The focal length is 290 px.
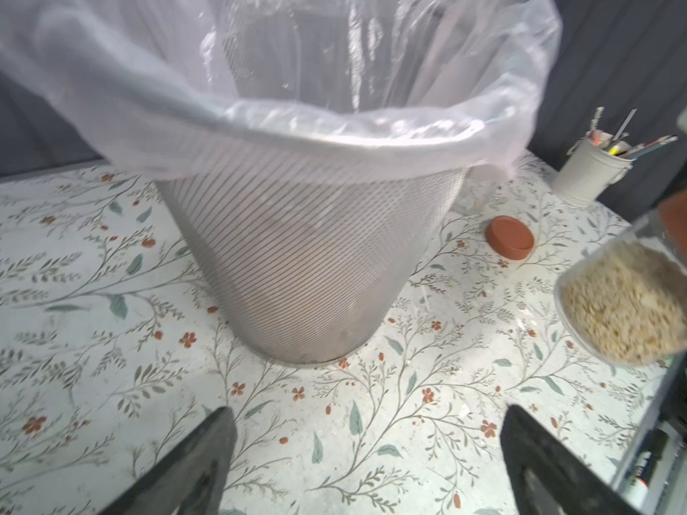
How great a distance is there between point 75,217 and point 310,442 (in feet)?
1.354

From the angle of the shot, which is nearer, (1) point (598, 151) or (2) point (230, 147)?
(2) point (230, 147)

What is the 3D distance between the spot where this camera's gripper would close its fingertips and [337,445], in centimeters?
23.5

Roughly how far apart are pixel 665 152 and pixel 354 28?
68.1cm

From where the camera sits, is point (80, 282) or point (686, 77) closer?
point (80, 282)

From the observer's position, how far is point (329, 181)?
117 millimetres

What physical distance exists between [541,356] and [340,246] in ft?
1.195

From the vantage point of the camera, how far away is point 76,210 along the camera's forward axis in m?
0.425

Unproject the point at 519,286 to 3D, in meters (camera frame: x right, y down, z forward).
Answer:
(0.283, 0.043, 0.439)

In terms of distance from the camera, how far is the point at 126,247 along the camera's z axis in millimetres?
399

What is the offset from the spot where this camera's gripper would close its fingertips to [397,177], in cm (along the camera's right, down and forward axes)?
(1.4, -8.1, 2.3)

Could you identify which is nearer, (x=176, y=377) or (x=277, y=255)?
(x=277, y=255)

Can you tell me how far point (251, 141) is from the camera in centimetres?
10.1

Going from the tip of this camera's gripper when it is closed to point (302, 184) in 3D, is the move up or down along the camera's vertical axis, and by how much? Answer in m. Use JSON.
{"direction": "up", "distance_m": 0.080}

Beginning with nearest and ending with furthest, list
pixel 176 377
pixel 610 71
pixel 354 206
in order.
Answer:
pixel 354 206, pixel 176 377, pixel 610 71

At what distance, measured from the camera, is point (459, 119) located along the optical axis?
10.9cm

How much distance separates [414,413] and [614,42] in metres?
0.767

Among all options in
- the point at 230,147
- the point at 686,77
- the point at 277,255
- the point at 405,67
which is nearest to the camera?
the point at 230,147

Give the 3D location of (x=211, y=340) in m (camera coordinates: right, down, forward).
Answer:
(-0.148, 0.088, 0.342)

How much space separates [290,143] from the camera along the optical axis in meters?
0.100

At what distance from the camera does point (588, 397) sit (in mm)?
346

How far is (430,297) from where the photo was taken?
408mm

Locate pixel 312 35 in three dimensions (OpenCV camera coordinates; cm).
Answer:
(-2.7, -19.2, 26.9)

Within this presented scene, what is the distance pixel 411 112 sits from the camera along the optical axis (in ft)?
0.341

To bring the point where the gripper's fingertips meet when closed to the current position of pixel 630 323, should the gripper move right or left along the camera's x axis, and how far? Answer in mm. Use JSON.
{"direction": "right", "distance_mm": 181}

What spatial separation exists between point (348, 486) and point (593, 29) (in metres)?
0.872

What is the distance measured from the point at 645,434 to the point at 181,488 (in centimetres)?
50.8
